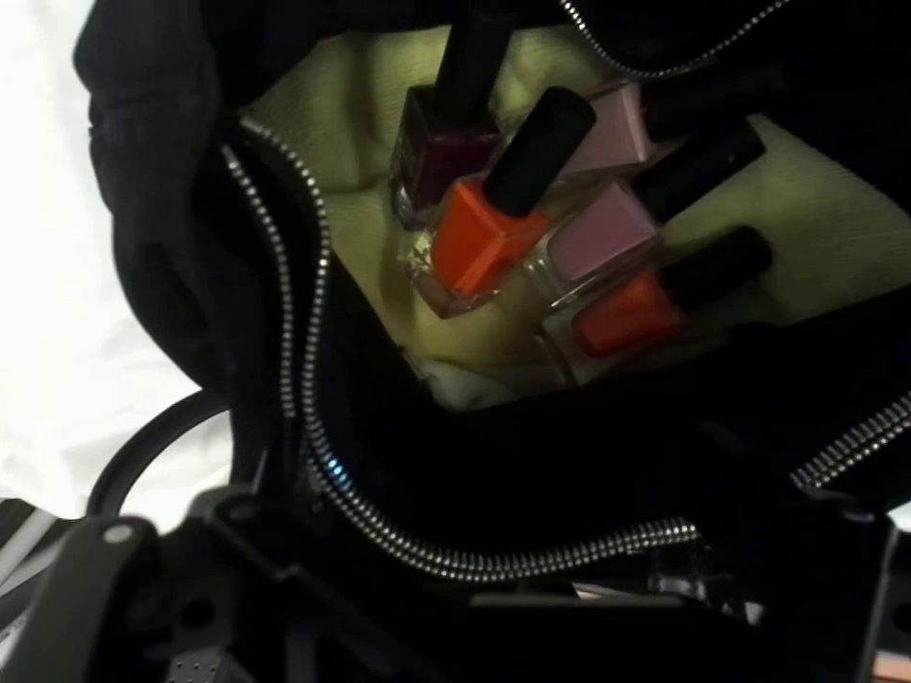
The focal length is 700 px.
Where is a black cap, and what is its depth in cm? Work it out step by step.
Location: (561, 119)
Opposite edges: (514, 135), (561, 168)
Size in pixels = √((561 − 514)² + (168 − 135)²) = 57 px
Physical size ≈ 1.7 cm
Depth = focal length × physical size ÷ size in pixels = 700 × 1.7 ÷ 57 = 20.9 cm
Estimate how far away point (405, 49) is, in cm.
23.4
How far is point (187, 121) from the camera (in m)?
0.132
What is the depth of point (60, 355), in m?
0.356
